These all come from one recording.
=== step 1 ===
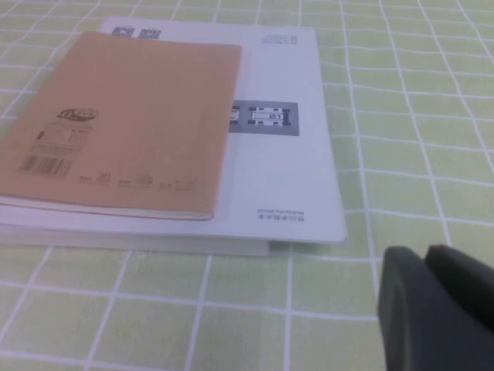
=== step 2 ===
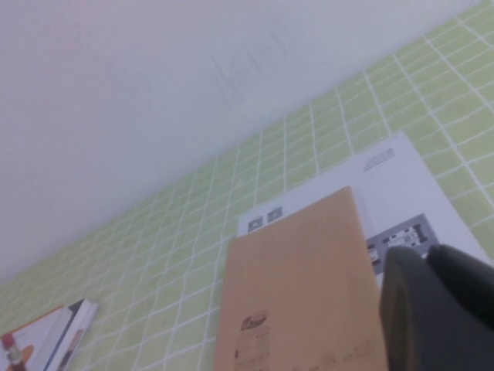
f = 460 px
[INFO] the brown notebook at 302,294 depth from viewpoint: 37.8 cm
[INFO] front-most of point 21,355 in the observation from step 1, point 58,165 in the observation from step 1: point 21,355 in the observation from step 1
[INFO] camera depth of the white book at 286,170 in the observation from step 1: 30.5 cm
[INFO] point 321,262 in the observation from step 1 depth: 27.3 cm
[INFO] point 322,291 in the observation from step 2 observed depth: 36.7 cm
